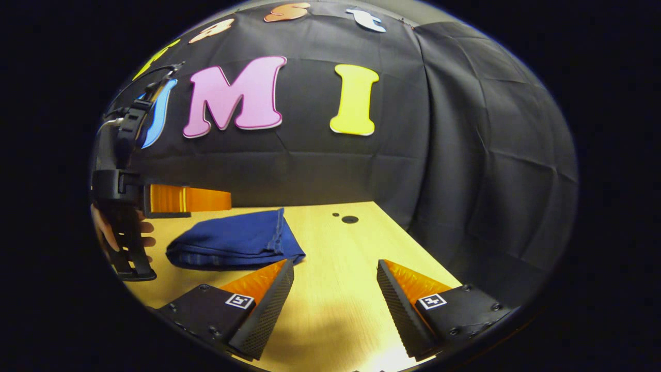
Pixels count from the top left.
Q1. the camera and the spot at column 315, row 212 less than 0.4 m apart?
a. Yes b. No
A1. b

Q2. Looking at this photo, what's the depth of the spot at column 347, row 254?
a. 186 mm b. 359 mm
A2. b

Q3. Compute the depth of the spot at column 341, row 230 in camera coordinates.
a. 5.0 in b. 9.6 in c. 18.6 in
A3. c

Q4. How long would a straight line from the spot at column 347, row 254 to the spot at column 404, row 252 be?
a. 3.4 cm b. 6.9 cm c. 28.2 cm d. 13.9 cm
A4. d

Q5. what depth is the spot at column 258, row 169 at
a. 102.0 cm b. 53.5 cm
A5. b

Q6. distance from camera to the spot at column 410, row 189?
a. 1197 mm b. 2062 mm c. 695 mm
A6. c

